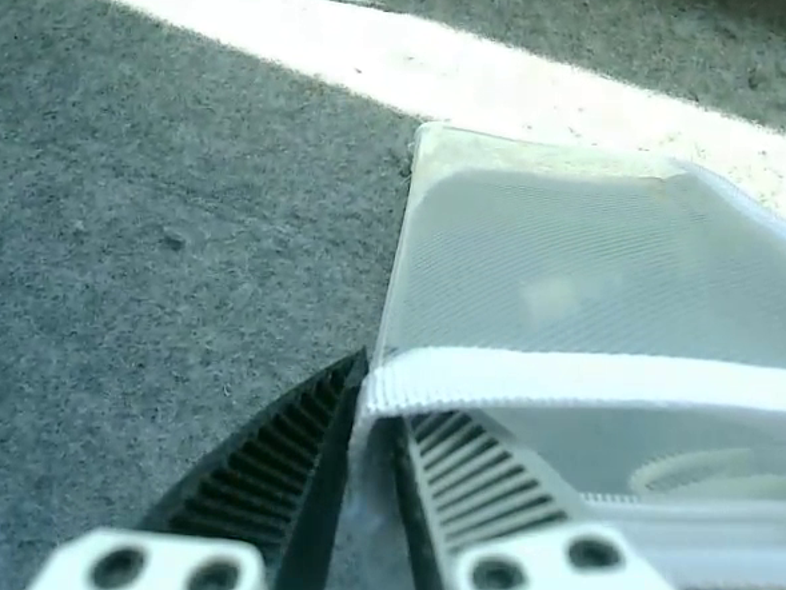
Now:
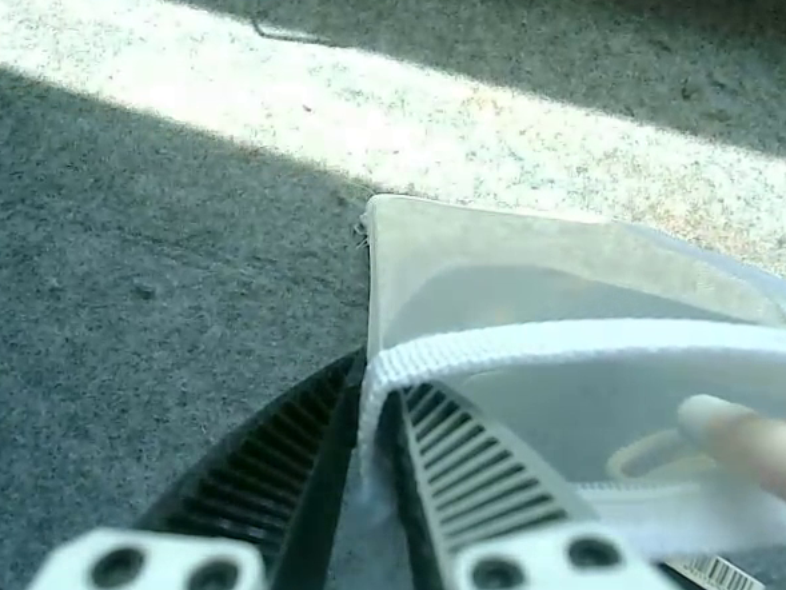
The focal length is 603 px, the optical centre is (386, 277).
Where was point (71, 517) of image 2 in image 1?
[73, 476]
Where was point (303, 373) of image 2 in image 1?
[336, 341]
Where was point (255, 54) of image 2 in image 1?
[308, 14]
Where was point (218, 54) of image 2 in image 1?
[269, 10]
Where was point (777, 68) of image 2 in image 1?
out of view
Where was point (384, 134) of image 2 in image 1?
[437, 101]
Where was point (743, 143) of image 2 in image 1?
out of view
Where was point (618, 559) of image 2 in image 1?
on the gripper
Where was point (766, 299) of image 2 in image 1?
out of view
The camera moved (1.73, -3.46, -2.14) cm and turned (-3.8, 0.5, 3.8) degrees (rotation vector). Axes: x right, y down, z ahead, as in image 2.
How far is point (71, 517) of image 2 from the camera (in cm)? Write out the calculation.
Match in image 1: (73, 476)
Lens distortion: small
With the camera's turn undone = (73, 476) rotated by (3.8, -0.5, -3.8) degrees = (85, 453)
Parallax in y = 453 − 517 = -64 px
Pixels from centre = 453 − 277 = 176 px
Depth = (focal length × move down − pixels from centre × move ahead) ÷ parallax = (603 × (-3.46) − 176 × (-2.14)) ÷ (-64) = (-2086.38 − (-376.64)) ÷ (-64) = -1709.74 ÷ (-64) = 26.7 cm
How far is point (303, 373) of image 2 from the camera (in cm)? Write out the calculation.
Match in image 1: (336, 341)
Lens distortion: small
With the camera's turn undone = (336, 341) rotated by (3.8, -0.5, -3.8) degrees = (334, 304)
Parallax in y = 304 − 373 = -69 px
Pixels from centre = 304 − 277 = 27 px
Depth = (focal length × move down − pixels from centre × move ahead) ÷ parallax = (603 × (-3.46) − 27 × (-2.14)) ÷ (-69) = (-2086.38 − (-57.78)) ÷ (-69) = -2028.6 ÷ (-69) = 29.4 cm
